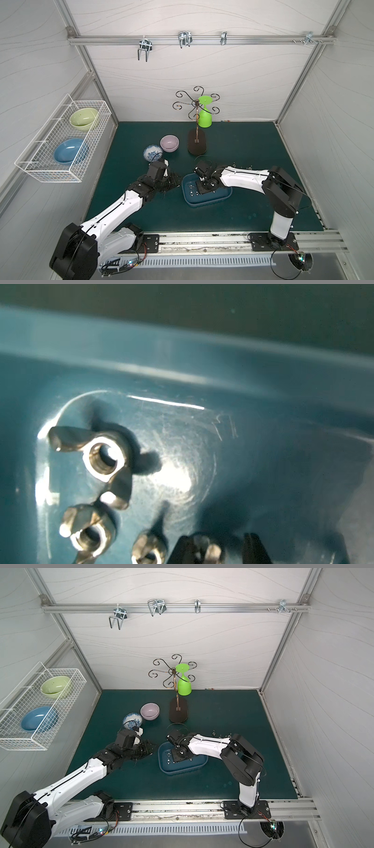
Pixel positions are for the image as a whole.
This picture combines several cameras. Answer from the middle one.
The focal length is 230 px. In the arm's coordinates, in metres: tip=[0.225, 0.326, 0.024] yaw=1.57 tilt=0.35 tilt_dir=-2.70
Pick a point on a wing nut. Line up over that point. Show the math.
Wing nut: pixel (207, 561)
Going straight down, the gripper lands at: (213, 557)
Error right in the image ≈ -0.002 m
Error up in the image ≈ 0.000 m
Image right, in the arm's axes = (cos(yaw), sin(yaw)) = (cos(1.57), sin(1.57)) = (0.001, 1.000)
Image up, in the arm's axes = (-sin(yaw), cos(yaw)) = (-1.000, 0.001)
Move = error right · image right + error up · image up = -0.002 · (0.001, 1.000) + 0.000 · (-1.000, 0.001) = (0.000, -0.002) m
New position = tip + move = (0.225, 0.326) + (0.000, -0.002) = (0.225, 0.324) m
Distance to move = √(0.000² + (-0.002)²) = 0.002 m
Lined up to begin with (within 0.02 m)? 0.002 < 0.02, so yes
